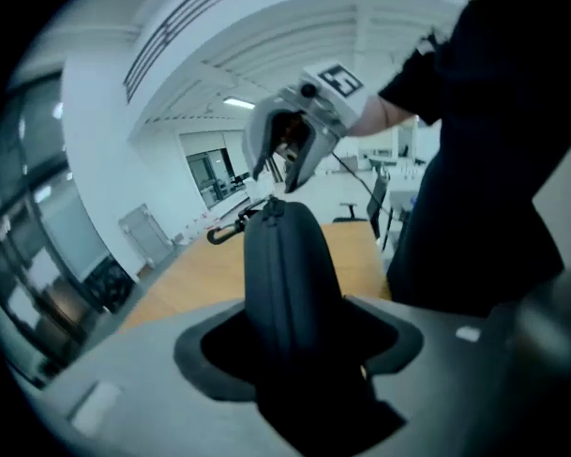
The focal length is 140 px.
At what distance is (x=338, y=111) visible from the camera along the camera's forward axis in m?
0.133

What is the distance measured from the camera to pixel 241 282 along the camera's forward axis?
0.444 meters

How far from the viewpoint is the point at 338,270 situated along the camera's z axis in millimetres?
389

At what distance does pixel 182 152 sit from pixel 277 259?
12.619 ft

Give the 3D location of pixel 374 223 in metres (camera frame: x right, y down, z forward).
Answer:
(0.886, -0.047, 1.255)

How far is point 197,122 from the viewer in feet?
8.868

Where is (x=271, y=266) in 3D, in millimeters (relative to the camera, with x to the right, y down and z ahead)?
(-9, 24, 87)

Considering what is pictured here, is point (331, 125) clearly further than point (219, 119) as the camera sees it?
No

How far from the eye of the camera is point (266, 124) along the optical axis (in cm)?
11.0

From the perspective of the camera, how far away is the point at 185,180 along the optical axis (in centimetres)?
278.2

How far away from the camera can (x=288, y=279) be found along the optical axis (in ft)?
0.270

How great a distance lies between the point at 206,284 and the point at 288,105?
0.567 metres

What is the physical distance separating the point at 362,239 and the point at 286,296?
0.476m

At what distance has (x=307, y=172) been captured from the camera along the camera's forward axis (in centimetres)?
12.0

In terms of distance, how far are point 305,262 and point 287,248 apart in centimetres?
1.4

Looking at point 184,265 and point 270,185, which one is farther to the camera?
point 270,185

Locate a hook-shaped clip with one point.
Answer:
[223, 233]

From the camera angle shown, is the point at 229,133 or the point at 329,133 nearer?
the point at 329,133
